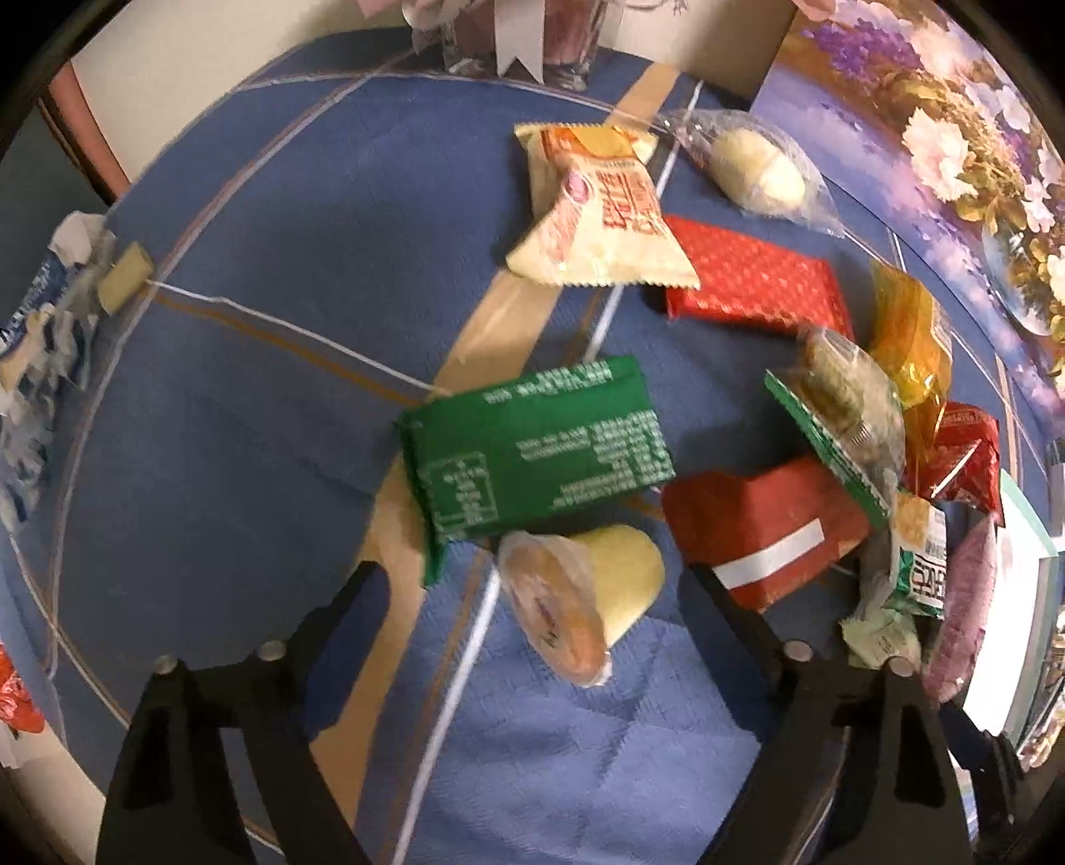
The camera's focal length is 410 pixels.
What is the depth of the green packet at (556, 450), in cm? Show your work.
Actual size: about 7.2 cm
Edge pixels: (415, 497), (657, 417)
Apparent size = sqrt((657 - 415)^2 + (497 - 417)^2) = 255 px
Distance from the camera = focal length * actual size / apparent size = 410 * 7.2 / 255 = 11.6 cm
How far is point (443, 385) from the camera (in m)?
0.14
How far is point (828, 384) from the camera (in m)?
0.11
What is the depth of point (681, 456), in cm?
13.9
